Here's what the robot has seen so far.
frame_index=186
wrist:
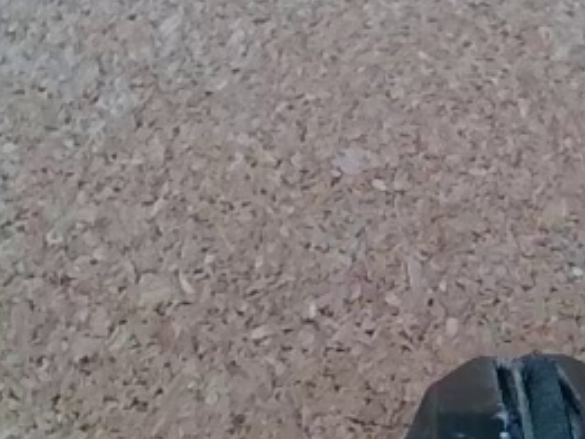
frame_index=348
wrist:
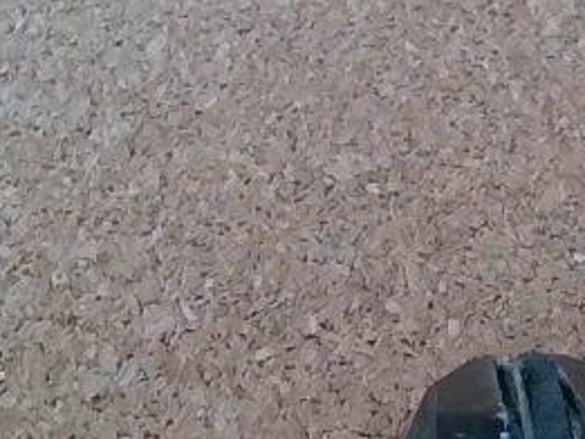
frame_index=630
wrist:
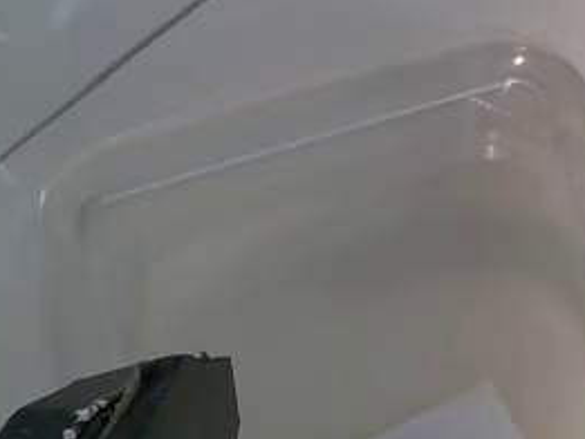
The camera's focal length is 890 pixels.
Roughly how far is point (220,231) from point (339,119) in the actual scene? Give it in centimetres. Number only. 3.3
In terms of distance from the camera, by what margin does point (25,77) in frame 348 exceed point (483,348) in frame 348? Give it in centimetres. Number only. 3.9
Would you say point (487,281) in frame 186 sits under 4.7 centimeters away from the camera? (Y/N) N.
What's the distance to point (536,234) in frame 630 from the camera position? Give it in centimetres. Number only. 16.9
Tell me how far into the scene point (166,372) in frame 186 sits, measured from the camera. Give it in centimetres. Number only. 10.8
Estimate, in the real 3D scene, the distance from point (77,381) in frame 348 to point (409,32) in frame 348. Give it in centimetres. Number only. 7.4
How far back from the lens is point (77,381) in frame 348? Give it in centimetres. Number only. 11.3
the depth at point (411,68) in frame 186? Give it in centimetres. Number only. 14.2
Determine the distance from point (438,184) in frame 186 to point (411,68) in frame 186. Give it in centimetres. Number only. 2.5
